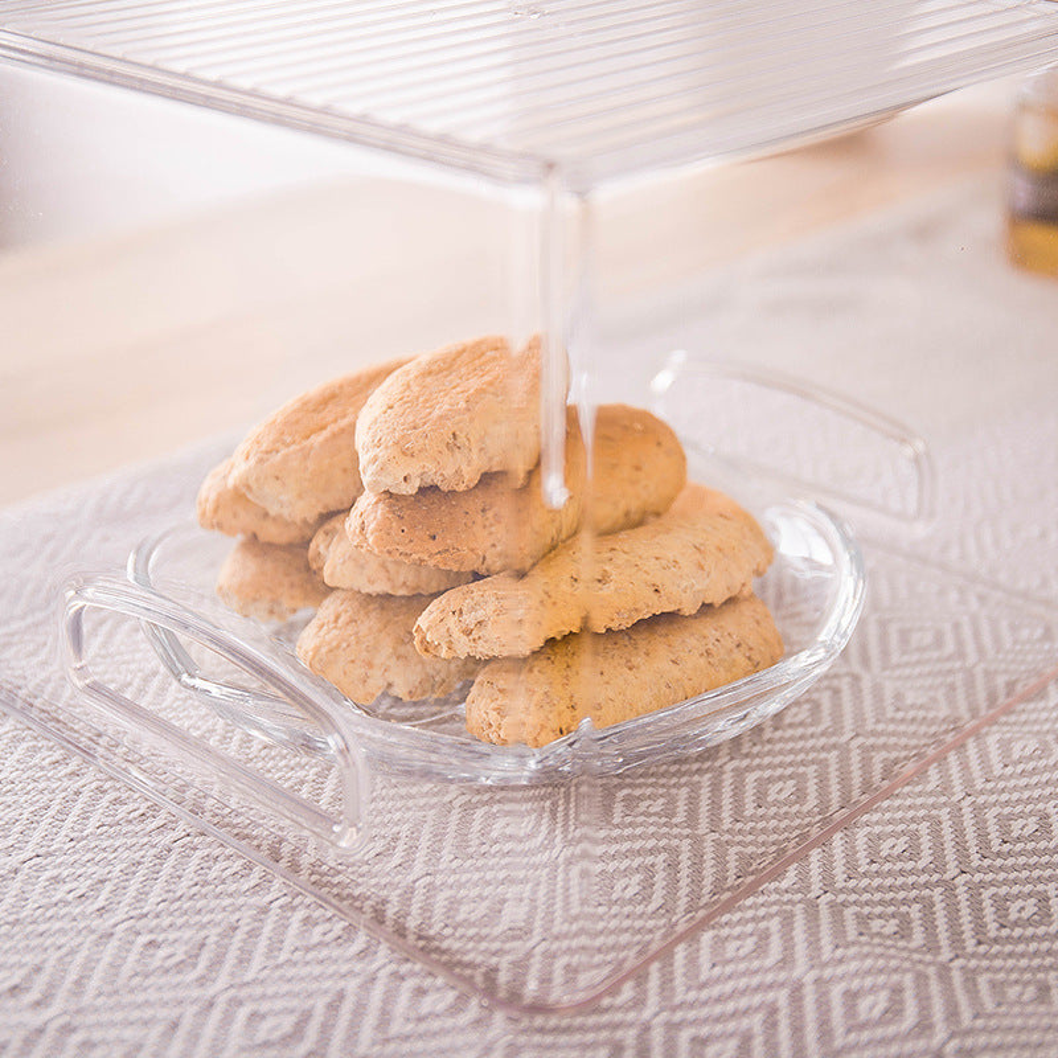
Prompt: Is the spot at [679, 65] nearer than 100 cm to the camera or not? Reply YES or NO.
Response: YES

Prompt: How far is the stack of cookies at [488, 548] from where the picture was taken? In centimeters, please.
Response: ~47.8 cm

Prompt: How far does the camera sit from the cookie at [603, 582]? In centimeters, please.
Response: ~49.1 cm

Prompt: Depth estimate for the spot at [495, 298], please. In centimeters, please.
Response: ~47.1 cm

